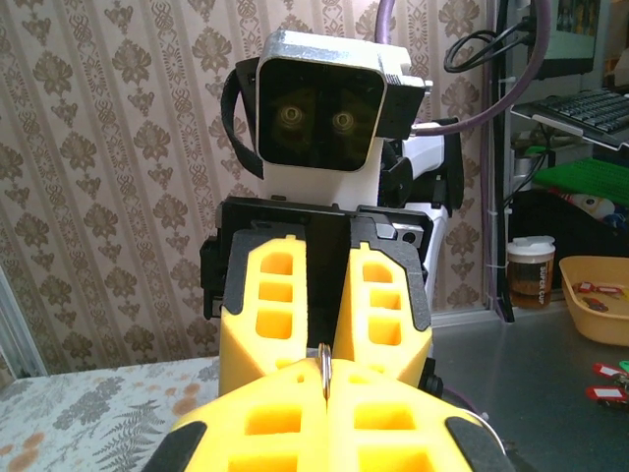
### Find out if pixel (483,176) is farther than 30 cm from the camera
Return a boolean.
True

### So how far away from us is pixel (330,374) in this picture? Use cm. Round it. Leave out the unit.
8

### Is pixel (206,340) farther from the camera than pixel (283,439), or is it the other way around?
pixel (206,340)

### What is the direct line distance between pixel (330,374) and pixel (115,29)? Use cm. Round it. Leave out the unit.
75

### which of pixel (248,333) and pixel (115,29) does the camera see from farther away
pixel (115,29)

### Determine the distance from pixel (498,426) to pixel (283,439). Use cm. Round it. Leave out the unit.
58

